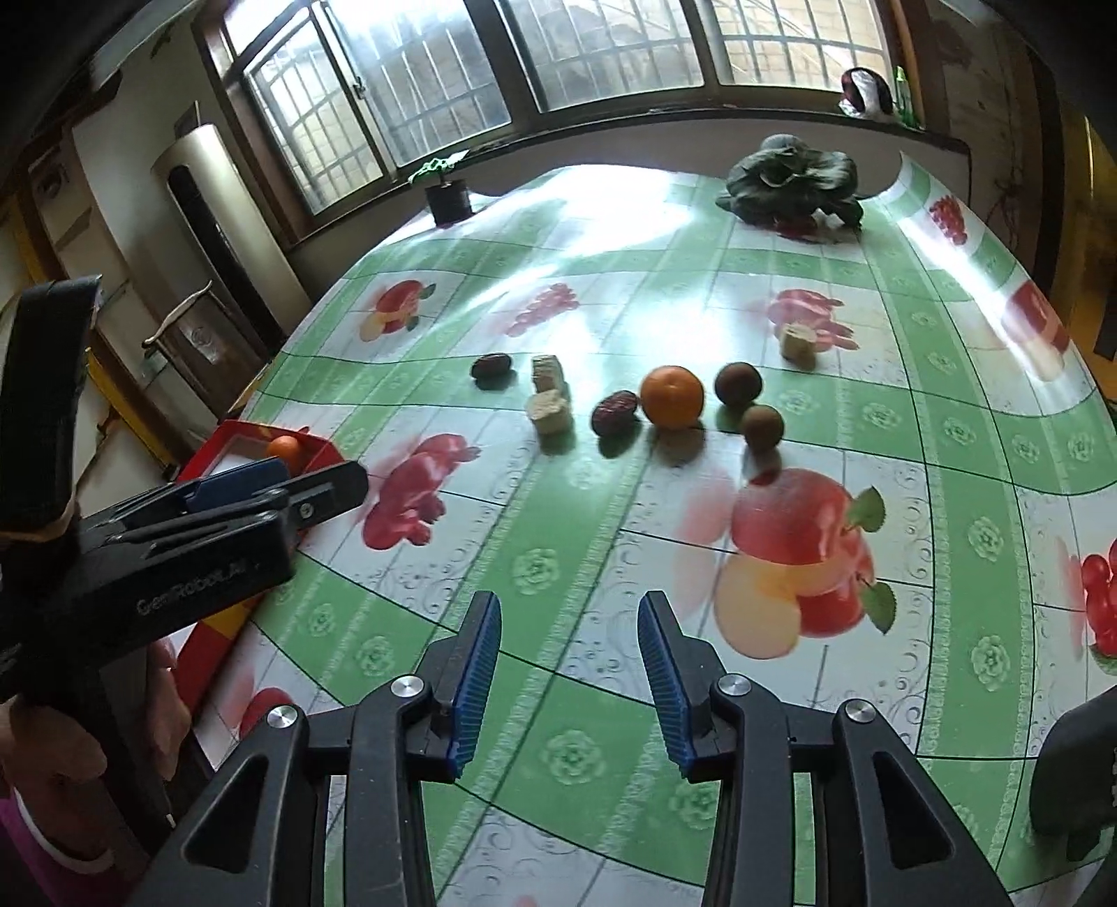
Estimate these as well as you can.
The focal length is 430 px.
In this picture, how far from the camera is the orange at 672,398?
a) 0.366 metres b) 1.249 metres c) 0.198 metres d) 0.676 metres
c
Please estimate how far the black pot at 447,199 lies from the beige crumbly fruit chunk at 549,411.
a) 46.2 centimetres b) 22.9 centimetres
a
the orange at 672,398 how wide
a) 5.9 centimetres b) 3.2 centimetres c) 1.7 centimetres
b
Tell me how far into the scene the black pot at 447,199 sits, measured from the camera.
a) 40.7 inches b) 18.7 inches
b
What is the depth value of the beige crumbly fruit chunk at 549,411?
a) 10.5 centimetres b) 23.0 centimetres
b
